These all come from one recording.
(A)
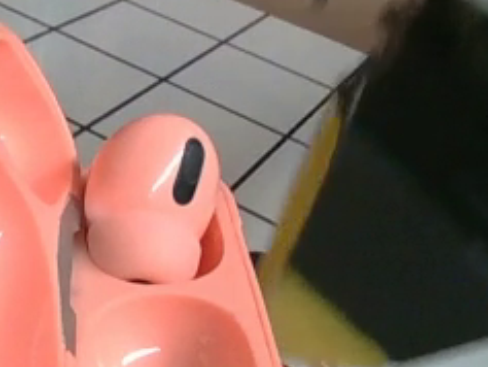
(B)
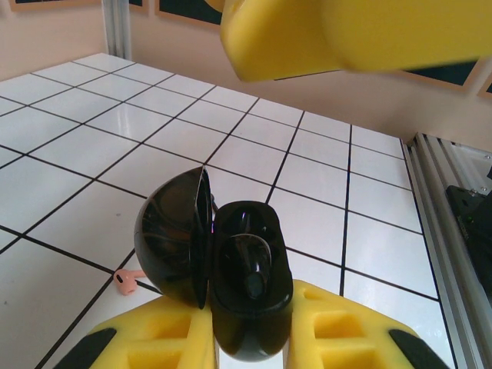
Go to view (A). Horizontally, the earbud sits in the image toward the left.
